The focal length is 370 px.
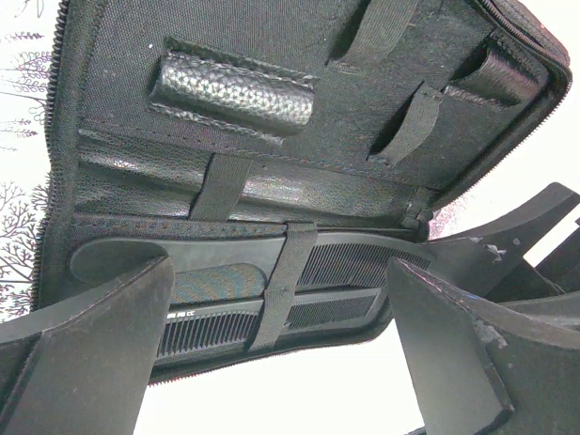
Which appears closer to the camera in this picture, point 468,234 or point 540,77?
point 540,77

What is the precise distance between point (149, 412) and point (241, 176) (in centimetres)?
14.5

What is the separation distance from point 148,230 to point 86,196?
2.5 cm

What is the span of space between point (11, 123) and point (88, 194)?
30mm

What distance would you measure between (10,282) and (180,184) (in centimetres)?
7.0

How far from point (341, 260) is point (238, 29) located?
13.7 centimetres

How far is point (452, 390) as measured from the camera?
0.311 ft

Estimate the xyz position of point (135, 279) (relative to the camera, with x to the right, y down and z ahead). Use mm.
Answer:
(-49, 20, 115)

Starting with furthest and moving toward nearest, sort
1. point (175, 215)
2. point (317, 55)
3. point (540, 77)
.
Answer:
point (540, 77)
point (175, 215)
point (317, 55)

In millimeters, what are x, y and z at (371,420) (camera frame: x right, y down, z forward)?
(87, 215, 386)

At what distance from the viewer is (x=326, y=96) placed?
14.0cm

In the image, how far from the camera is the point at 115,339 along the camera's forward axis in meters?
0.099

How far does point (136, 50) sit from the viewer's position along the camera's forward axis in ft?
0.330

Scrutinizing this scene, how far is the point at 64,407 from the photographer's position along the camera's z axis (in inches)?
3.00

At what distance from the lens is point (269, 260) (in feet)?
0.593

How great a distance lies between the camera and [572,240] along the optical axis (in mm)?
226

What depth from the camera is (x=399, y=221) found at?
0.227 meters

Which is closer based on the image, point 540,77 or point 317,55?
point 317,55

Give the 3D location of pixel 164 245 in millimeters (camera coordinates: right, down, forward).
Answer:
(-49, 11, 145)

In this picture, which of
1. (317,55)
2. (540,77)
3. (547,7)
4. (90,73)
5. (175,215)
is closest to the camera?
(90,73)

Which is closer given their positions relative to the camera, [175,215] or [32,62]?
[32,62]

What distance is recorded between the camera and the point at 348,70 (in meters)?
0.135

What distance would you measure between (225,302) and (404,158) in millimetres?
115
